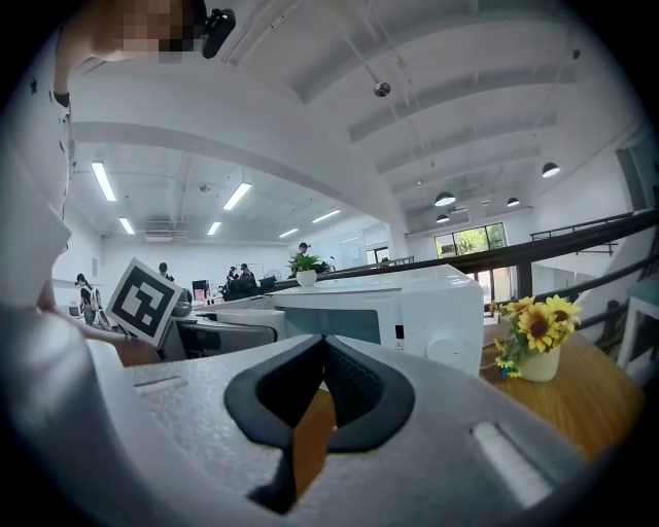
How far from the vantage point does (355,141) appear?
2.690 m

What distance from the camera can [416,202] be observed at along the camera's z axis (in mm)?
4967

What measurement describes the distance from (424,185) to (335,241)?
134.39 inches

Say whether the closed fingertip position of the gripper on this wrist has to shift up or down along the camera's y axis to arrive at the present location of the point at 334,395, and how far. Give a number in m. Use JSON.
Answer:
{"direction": "down", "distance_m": 0.042}

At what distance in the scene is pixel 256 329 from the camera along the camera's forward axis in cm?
15.5

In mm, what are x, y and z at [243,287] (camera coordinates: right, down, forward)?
(-1085, 344, 1831)

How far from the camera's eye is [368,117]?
2273mm

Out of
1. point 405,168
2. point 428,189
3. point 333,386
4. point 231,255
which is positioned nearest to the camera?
point 333,386

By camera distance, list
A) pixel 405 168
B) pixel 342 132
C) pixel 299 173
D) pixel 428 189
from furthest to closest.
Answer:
pixel 428 189
pixel 405 168
pixel 342 132
pixel 299 173

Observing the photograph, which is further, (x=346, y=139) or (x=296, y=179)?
(x=346, y=139)

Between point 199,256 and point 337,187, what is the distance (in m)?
5.077

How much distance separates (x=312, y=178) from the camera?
1.772m

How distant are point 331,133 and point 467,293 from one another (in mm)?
3075

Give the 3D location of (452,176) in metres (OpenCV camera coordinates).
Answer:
(3.646, -2.482, 3.522)

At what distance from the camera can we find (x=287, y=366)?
69mm

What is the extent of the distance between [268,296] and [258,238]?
555.3 centimetres

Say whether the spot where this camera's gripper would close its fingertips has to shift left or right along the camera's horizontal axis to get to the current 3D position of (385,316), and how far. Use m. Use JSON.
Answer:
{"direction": "right", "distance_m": 0.095}

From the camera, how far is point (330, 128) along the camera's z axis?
2234 millimetres

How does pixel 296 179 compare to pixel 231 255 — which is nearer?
pixel 296 179

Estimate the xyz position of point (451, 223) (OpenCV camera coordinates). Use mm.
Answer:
(4297, -1294, 4532)

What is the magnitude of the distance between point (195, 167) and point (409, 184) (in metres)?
5.454

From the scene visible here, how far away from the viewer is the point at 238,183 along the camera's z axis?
3262 millimetres

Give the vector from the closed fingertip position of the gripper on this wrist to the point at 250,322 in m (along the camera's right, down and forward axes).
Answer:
(-0.087, 0.022, 0.063)

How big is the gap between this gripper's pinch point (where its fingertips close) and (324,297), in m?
0.185

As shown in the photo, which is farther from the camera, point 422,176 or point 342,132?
point 422,176

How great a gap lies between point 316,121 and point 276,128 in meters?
0.990

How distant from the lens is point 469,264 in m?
0.480
